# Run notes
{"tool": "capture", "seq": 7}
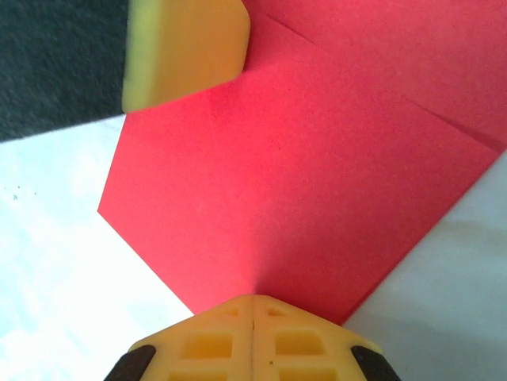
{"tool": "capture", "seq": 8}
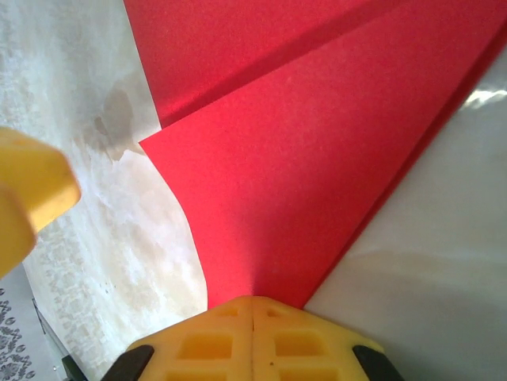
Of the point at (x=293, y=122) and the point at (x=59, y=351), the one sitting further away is the point at (x=59, y=351).
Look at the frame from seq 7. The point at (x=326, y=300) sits 82 millimeters from the camera.
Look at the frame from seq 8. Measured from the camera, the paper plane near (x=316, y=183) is 65 millimeters away.
